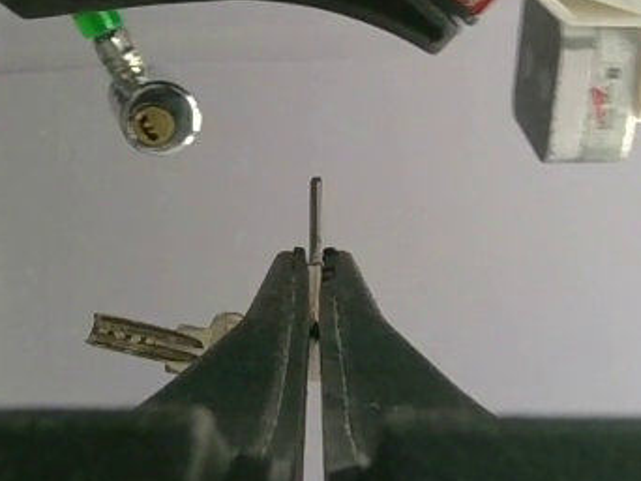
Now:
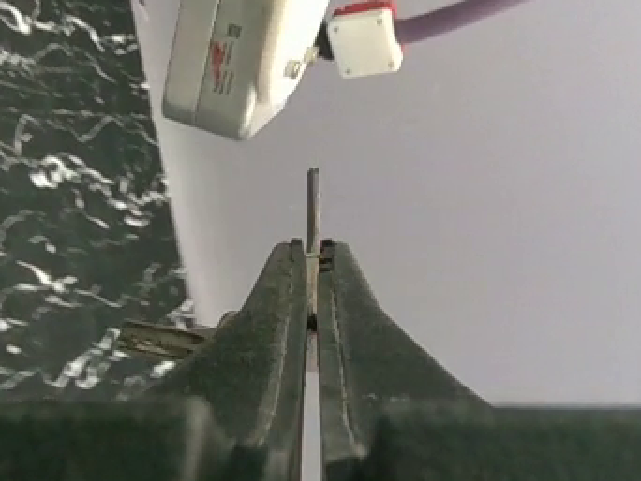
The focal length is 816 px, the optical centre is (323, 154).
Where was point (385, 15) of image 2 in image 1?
moved
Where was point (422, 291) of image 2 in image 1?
hidden
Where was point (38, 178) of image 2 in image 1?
out of view
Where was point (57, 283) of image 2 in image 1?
out of view
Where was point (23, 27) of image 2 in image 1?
out of view
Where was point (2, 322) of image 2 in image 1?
out of view
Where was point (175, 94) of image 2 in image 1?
moved
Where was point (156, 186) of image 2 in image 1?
out of view
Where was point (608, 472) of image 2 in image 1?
on the gripper
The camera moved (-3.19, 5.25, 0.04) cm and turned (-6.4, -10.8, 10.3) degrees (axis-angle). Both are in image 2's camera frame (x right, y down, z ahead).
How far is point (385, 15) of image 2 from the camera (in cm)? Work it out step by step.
In image 1: it moved, so can't triangulate
Depth ≈ 23.1 cm
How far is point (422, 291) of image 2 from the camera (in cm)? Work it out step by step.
In image 1: hidden, so can't triangulate
Depth ≈ 77.7 cm
